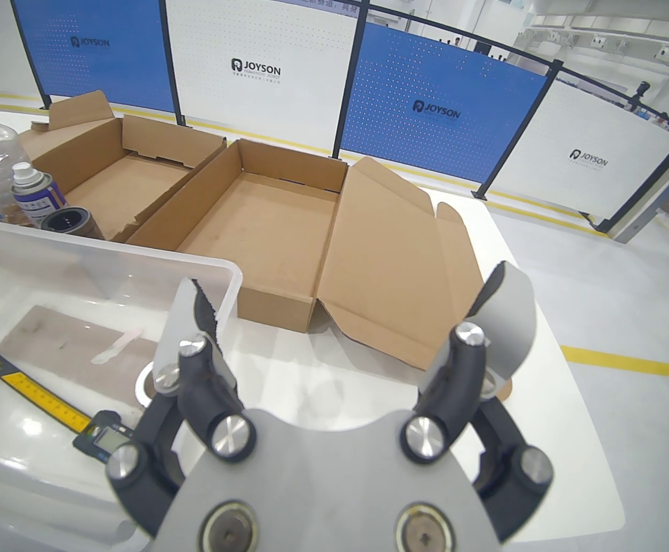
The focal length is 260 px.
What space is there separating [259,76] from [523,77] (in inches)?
79.43

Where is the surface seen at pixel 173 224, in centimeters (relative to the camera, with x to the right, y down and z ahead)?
(-21.5, -6.8, 33.2)

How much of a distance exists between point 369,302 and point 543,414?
24.7cm

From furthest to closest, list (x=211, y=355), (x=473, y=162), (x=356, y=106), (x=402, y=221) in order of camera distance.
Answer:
(x=473, y=162) > (x=356, y=106) > (x=402, y=221) > (x=211, y=355)

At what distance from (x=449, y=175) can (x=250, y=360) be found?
8.511ft

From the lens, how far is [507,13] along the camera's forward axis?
6.606 ft

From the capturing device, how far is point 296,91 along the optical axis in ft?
6.604

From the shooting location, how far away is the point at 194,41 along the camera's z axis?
180.8 centimetres

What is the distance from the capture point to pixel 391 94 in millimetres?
1936

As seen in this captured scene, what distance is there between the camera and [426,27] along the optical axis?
5.647ft

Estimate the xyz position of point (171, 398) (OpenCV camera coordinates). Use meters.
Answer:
(-0.050, 0.038, 0.078)

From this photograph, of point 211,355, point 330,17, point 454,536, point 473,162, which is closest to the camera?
point 454,536

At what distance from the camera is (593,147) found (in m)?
1.945

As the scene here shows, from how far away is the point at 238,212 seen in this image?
41.9cm

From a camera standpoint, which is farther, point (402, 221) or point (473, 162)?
point (473, 162)

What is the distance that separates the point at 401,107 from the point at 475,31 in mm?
1161

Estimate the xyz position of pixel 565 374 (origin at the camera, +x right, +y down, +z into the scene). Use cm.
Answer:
(31.2, 13.3, 33.3)

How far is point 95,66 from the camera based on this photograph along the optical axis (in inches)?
76.89

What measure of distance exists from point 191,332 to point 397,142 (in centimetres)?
250.8

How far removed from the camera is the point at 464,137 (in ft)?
6.841

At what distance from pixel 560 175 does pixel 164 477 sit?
3110mm

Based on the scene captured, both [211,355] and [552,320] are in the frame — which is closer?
[211,355]

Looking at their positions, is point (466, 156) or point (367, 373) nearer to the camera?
point (367, 373)
